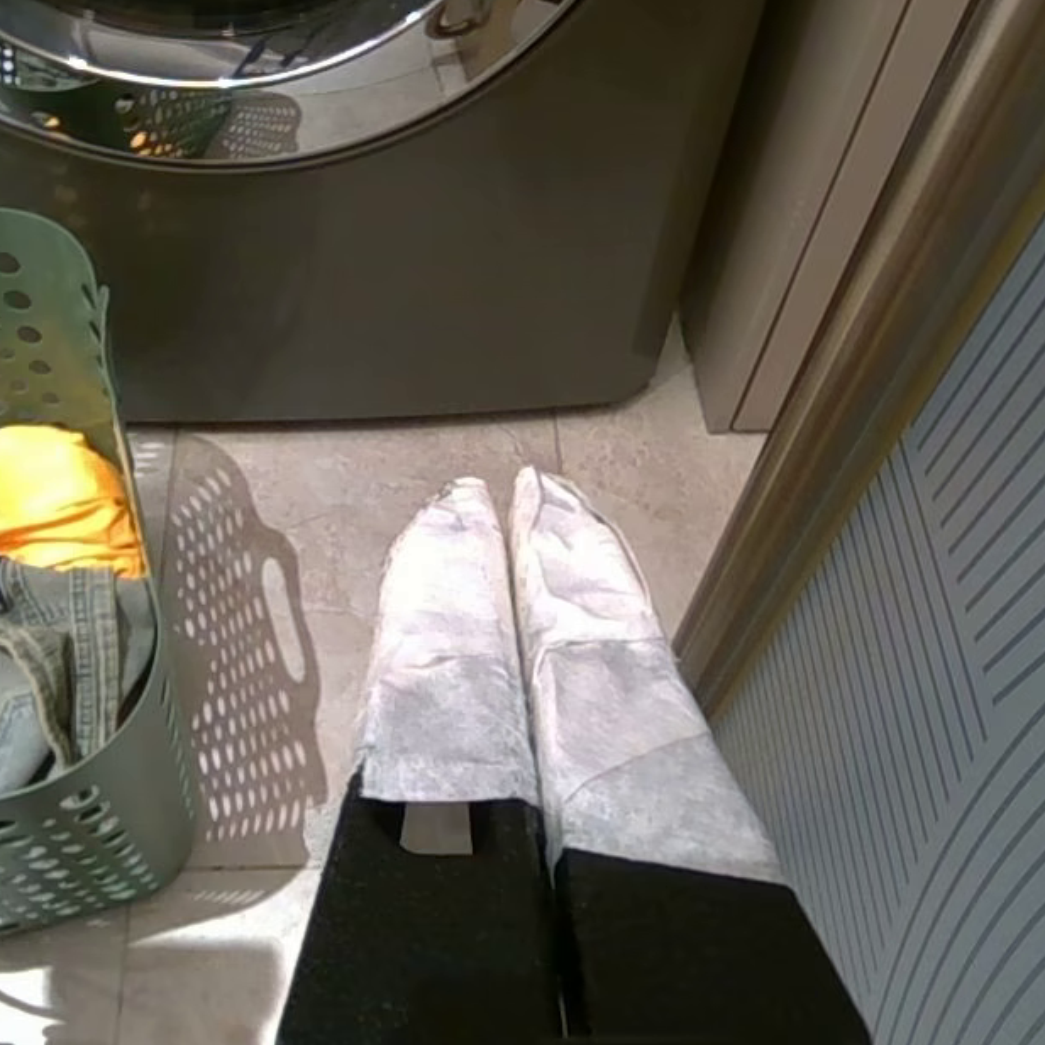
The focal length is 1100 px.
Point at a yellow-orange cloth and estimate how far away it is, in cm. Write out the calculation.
Position in the image: (43, 505)
Endpoints: (37, 565), (50, 425)
Span in the image = sqrt((50 - 37)^2 + (565 - 425)^2) = 141 px
Real span: about 10.3 cm
Distance from the camera = focal length * real span / span in the image = 1100 * 10.3 / 141 = 80.4 cm
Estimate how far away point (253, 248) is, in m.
0.769
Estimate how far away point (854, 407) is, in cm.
42.1
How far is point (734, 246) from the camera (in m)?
0.839
